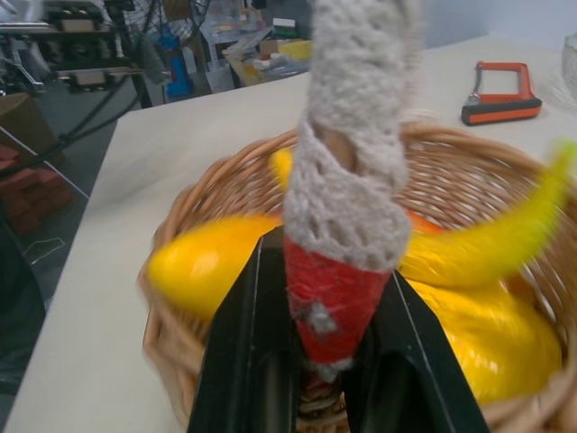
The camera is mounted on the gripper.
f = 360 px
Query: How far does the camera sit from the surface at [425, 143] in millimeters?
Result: 225 millimeters
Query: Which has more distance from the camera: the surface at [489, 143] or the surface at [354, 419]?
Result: The surface at [489, 143]
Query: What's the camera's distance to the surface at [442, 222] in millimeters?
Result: 238 millimeters
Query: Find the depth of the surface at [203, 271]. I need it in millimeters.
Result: 130 millimeters
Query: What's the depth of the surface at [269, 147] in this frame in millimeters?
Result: 228 millimeters
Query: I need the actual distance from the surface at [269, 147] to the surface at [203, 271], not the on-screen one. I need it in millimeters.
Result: 119 millimeters
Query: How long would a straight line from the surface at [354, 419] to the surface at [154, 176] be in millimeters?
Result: 399 millimeters
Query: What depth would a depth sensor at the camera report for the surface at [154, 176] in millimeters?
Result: 418 millimeters
